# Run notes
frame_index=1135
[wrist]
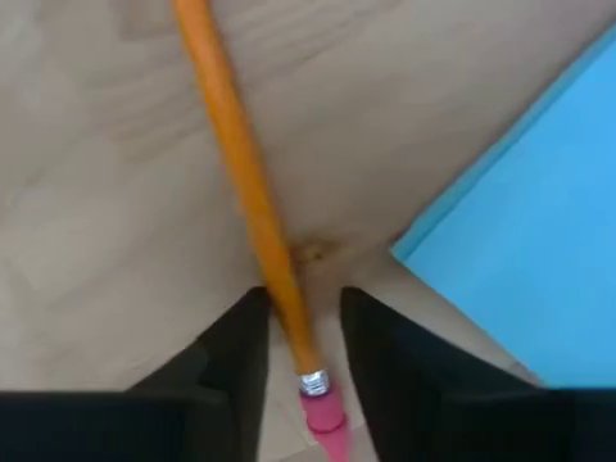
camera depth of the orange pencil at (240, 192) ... 3.7 inches
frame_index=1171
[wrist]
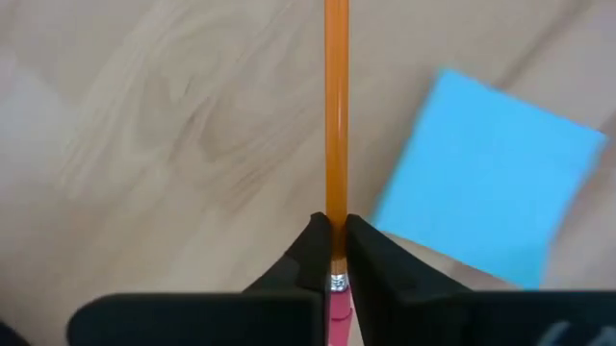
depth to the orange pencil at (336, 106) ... 3.7 inches
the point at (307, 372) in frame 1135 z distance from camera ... 4.2 inches
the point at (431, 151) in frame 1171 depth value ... 5.4 inches
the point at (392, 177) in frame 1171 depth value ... 5.8 inches
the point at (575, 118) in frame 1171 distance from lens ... 5.5 inches
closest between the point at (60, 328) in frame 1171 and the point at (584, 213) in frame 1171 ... The point at (584, 213) in frame 1171
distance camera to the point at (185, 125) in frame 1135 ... 3.8 inches
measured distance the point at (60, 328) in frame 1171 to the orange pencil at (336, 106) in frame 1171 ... 7.6 inches
